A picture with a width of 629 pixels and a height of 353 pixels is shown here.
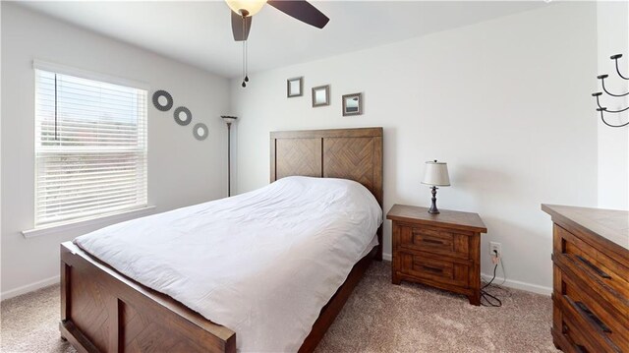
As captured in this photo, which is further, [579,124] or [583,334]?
[579,124]

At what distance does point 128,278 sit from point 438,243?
2.07 meters

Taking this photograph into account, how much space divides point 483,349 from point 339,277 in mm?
957

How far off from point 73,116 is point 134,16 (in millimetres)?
1100

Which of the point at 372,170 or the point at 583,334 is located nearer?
the point at 583,334

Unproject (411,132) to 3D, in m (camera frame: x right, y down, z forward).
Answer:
(1.01, -0.46, 2.60)

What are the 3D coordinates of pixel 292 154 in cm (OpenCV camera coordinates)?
(-29, -28, 324)

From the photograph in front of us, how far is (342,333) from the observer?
1.60m

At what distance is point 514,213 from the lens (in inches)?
86.7

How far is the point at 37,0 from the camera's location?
1.95 metres

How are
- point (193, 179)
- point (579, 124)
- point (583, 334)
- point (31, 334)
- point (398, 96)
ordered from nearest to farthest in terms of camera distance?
point (583, 334) → point (31, 334) → point (579, 124) → point (398, 96) → point (193, 179)

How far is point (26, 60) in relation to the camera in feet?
6.77

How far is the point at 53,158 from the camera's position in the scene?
87.8 inches

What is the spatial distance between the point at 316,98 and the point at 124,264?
8.37 ft

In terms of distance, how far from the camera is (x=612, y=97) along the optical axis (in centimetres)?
175

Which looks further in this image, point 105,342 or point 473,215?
point 473,215

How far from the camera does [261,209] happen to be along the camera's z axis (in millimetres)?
2123

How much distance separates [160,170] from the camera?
304cm

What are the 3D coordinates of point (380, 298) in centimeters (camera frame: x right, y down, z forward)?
(53, 98, 200)

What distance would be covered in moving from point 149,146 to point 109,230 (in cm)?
169

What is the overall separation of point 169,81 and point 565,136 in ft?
13.4

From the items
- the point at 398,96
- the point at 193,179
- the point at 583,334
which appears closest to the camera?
the point at 583,334

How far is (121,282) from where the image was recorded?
3.76 ft
